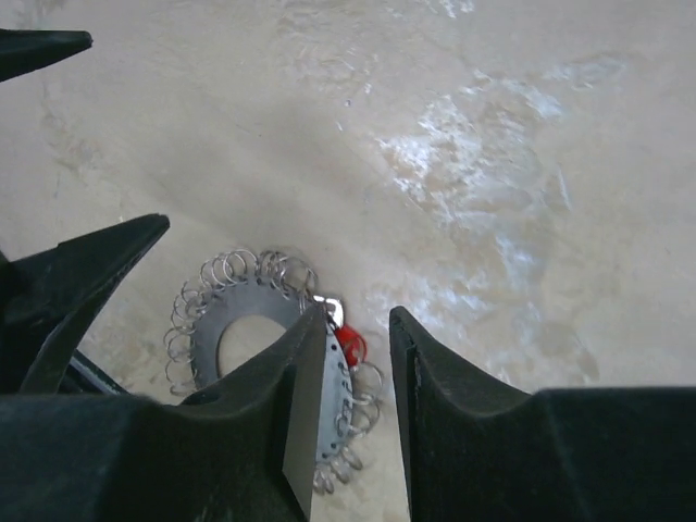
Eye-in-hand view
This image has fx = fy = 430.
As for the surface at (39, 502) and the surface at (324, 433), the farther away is the surface at (324, 433).
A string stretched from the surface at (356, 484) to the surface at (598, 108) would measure 9.9 inches.
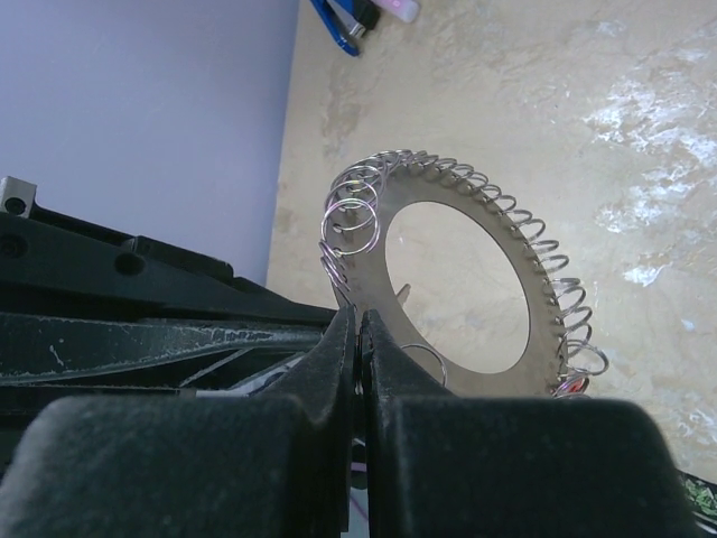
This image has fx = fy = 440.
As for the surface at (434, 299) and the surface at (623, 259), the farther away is the surface at (434, 299).
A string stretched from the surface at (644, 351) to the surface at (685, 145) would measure 6.4 inches.
